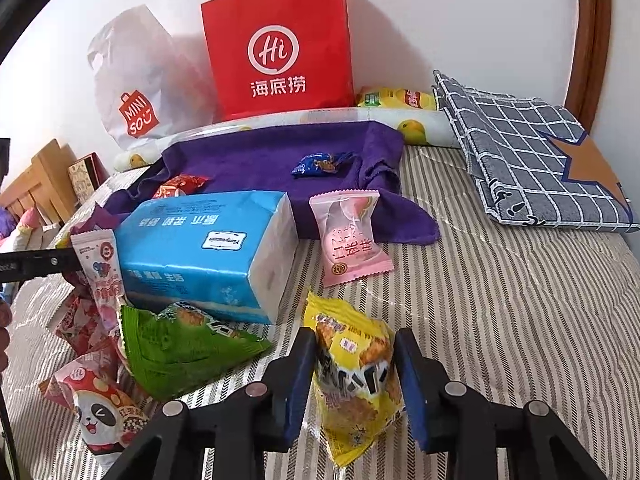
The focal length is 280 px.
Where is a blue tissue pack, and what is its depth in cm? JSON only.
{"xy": [217, 252], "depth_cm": 15.2}
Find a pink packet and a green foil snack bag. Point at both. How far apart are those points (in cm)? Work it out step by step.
Pink packet: at (352, 254), depth ~ 20.8 cm
Green foil snack bag: at (178, 348), depth ~ 12.5 cm
Gap across the image ~ 10.5 cm
Depth gap = 20.8 - 12.5 = 8.3 cm
Total distance = sqrt(gap across the image**2 + depth gap**2) = sqrt(10.5**2 + 8.3**2) = 13.4 cm
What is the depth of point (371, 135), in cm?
32.2
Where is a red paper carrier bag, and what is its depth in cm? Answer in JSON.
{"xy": [278, 40], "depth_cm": 31.2}
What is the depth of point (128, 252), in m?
0.156
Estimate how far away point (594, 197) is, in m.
0.247
